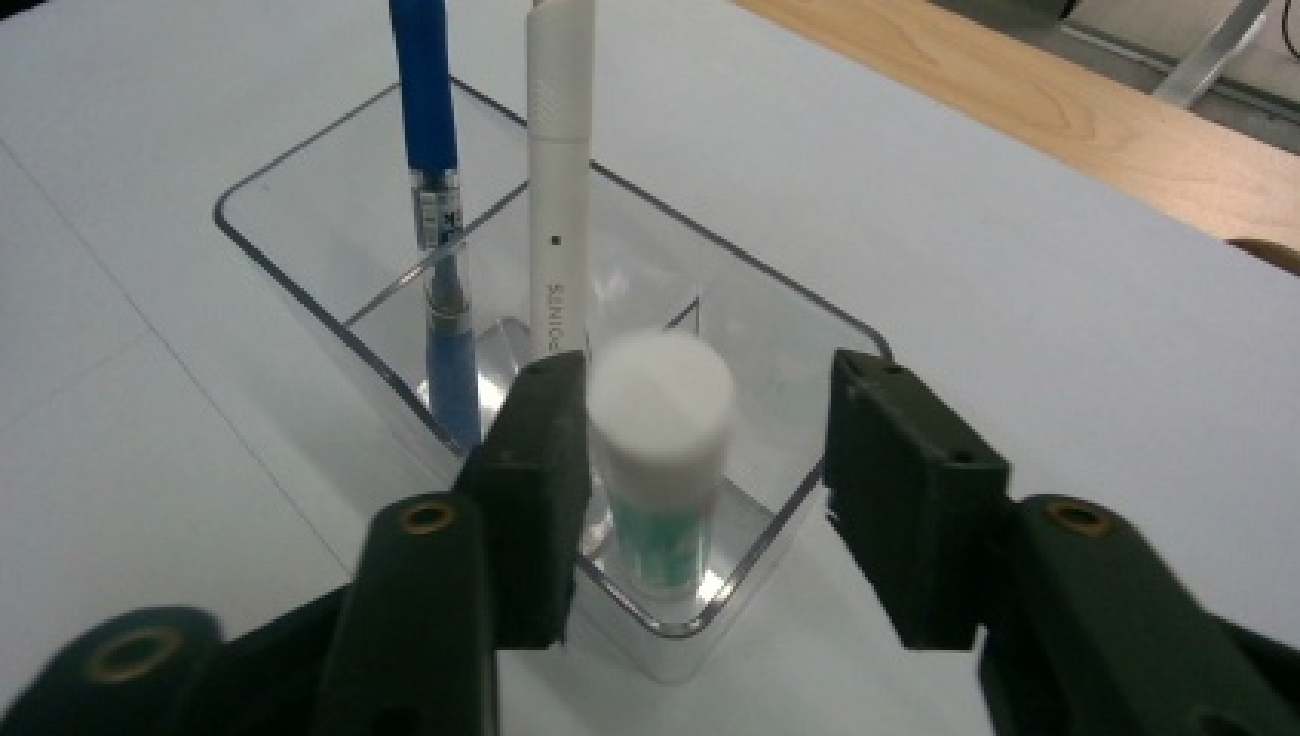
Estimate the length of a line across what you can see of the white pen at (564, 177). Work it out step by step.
Real size ≈ 1.2 cm
Endpoints: (528, 177), (587, 177)
Size in the image = 587 - 528 = 59 px
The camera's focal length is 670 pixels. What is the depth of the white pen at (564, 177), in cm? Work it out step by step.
Distance from the camera = focal length × real size / size in the image = 670 × 1.2 / 59 = 13.6 cm
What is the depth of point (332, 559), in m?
0.200
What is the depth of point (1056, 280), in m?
0.245
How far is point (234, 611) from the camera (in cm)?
19.2
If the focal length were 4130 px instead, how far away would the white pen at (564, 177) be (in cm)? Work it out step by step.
Distance from the camera = focal length × real size / size in the image = 4130 × 1.2 / 59 = 84.0 cm
